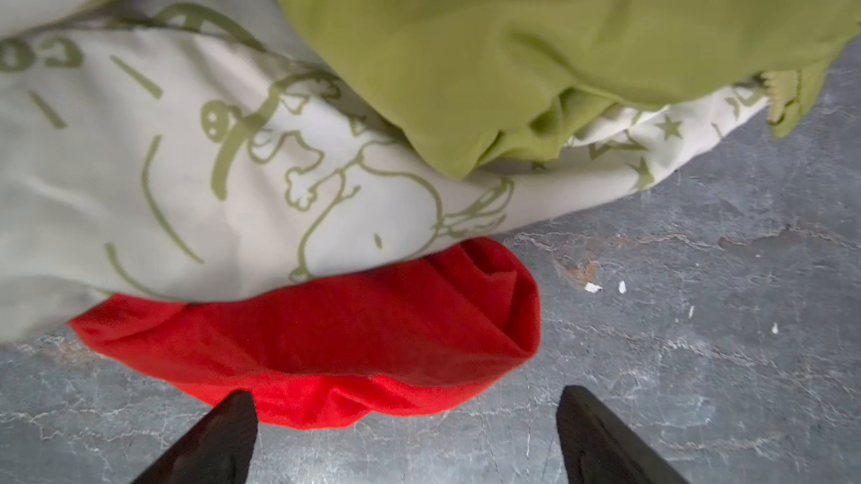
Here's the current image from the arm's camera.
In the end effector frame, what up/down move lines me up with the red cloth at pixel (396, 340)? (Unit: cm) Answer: up 1.8 centimeters
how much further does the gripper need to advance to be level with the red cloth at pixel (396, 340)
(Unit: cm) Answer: ~0.7 centimeters
